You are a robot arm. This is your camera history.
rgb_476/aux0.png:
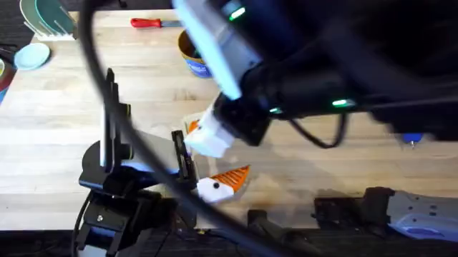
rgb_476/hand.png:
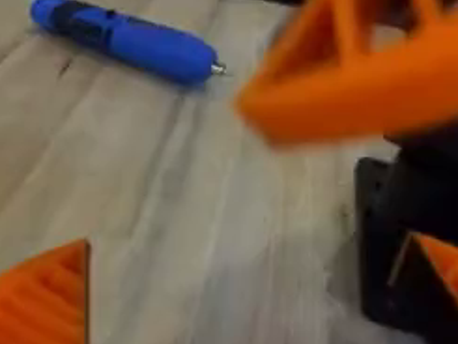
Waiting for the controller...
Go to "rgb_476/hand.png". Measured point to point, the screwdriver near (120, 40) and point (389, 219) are 31.4 centimetres apart.
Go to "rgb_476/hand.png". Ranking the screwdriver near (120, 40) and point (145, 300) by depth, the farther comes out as the screwdriver near (120, 40).
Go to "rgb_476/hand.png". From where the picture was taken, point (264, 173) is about 57.4 centimetres away.
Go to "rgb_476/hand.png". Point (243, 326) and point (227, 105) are 29.6 centimetres apart.
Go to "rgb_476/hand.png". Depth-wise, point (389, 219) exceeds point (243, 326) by 10.0 centimetres.
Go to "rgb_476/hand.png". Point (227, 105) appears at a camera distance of 66.4 centimetres.
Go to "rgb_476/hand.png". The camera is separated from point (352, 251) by 50.7 centimetres.
